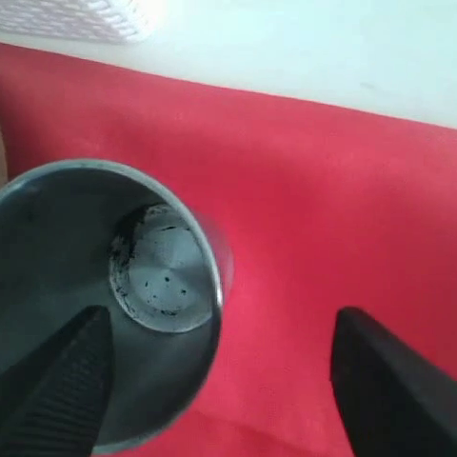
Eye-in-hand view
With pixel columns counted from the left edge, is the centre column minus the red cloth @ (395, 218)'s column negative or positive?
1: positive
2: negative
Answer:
2
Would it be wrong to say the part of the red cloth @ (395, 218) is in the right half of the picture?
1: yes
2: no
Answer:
2
